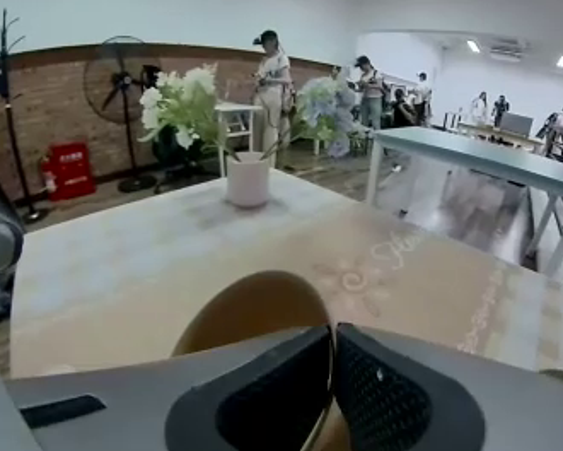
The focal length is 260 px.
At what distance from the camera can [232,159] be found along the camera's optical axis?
0.485 metres

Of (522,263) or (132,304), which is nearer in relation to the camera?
(132,304)

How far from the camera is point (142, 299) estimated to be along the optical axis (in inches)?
11.40

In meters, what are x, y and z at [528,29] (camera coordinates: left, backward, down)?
(-2.970, -1.732, -2.445)

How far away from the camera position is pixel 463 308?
0.256 meters

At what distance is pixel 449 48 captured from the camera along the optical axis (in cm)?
337.3

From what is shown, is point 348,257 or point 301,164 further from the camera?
point 301,164

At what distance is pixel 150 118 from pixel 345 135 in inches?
13.53

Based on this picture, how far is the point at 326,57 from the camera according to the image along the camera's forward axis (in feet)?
11.647

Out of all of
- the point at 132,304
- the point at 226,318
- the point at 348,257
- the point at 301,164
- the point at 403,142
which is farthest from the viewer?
the point at 301,164

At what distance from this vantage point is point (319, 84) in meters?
0.363

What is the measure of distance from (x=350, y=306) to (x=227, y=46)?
130.22 inches

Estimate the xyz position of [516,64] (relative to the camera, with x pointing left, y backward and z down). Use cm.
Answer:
(-374.5, -262.4, -264.3)

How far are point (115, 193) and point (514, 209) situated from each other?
13.526 ft

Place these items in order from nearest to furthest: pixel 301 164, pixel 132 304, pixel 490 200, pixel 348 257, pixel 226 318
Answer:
pixel 226 318 → pixel 132 304 → pixel 348 257 → pixel 490 200 → pixel 301 164

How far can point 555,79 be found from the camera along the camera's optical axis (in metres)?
2.220

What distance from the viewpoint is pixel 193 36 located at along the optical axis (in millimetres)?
2392

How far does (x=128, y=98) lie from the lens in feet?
7.327

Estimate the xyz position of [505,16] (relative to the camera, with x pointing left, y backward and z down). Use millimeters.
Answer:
(-2749, -1857, -2685)

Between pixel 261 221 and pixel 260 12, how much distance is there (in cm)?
342.2

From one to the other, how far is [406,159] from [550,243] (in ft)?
7.740

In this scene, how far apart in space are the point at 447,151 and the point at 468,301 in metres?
1.079
